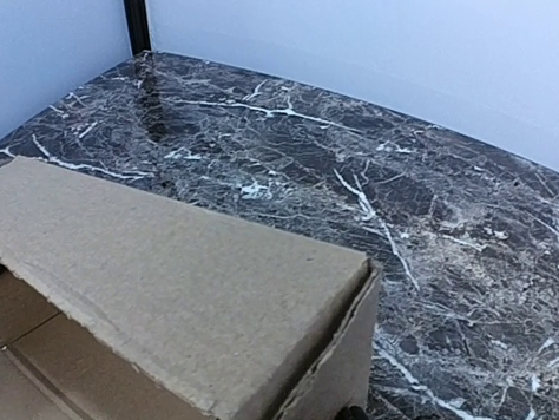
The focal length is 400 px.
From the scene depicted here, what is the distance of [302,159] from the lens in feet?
1.49

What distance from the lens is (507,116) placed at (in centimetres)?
48.4

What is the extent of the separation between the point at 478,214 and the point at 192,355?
1.320 feet

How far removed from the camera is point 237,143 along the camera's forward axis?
0.48 m

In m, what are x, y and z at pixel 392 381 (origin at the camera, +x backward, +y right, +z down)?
(-0.271, 0.082, 0.126)

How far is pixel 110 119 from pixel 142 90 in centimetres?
8.7

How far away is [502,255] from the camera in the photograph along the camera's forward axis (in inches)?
14.00

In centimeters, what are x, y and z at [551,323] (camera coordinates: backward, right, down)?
(-29.8, 24.5, 10.2)

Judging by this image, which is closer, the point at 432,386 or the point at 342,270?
the point at 342,270

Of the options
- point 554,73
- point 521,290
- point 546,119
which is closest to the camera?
point 521,290

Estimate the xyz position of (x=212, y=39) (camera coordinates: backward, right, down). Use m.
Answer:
(-0.661, -0.118, -0.299)

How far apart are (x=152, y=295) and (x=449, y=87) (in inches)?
21.05

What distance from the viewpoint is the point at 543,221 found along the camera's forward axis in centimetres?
39.1

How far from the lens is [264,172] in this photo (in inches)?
17.27

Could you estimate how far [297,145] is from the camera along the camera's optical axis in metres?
0.48

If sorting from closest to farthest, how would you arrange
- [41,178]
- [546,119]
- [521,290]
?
1. [41,178]
2. [521,290]
3. [546,119]

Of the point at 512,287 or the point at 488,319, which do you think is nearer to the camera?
the point at 488,319

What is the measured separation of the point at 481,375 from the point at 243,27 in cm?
59.4

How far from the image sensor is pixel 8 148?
482 millimetres

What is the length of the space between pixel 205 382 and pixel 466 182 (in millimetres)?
443

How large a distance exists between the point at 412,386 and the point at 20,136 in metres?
0.58

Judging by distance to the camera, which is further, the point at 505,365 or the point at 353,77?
the point at 353,77

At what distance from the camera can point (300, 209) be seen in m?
0.40
